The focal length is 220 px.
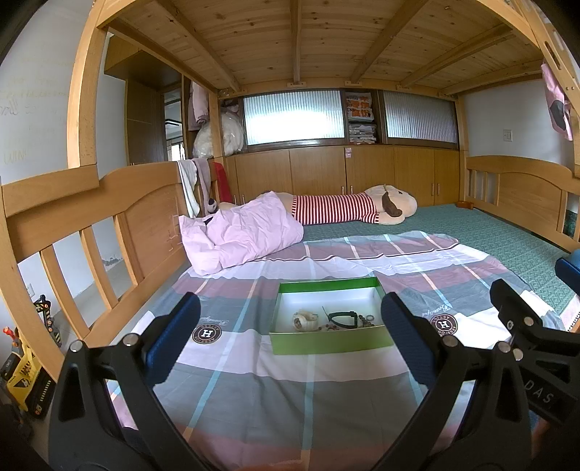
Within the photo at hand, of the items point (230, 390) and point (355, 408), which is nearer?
point (355, 408)

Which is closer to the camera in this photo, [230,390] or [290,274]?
[230,390]

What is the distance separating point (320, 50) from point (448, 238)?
1.123 meters

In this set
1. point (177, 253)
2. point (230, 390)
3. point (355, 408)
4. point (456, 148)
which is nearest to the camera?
point (355, 408)

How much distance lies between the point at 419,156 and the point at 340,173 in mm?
671

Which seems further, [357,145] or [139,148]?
[139,148]

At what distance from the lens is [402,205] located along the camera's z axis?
1.238m

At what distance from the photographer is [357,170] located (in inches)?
58.53

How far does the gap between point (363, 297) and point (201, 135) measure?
57.65 inches

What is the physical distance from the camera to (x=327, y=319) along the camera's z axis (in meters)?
0.541

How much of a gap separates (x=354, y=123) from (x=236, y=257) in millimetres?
1446

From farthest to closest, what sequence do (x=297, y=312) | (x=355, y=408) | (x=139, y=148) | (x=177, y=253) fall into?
(x=139, y=148) > (x=177, y=253) > (x=297, y=312) > (x=355, y=408)

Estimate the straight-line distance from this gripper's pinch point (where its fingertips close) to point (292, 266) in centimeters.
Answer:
72.8

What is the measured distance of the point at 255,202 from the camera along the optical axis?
1.100 meters

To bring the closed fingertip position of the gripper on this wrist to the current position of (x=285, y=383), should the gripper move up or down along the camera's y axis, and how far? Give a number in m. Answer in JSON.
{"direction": "down", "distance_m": 0.266}

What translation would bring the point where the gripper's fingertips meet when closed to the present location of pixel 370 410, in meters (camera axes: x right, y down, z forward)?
(0.141, 0.280, 0.144)

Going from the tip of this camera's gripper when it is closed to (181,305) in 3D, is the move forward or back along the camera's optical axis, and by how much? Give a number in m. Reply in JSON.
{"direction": "back", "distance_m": 0.037}

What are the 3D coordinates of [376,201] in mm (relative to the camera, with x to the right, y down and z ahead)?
(531, -176, 1287)

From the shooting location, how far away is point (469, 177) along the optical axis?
1.378 m

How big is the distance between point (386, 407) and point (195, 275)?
789mm

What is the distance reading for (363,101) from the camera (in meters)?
1.577

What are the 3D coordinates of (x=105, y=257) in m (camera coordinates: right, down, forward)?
(-1.673, 0.245, 1.506)

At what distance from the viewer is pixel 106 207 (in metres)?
0.448

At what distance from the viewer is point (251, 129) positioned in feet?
4.879

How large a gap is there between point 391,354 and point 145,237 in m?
0.790

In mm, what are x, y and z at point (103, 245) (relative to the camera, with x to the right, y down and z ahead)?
(-1684, 139, 1493)

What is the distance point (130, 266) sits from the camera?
1.793ft
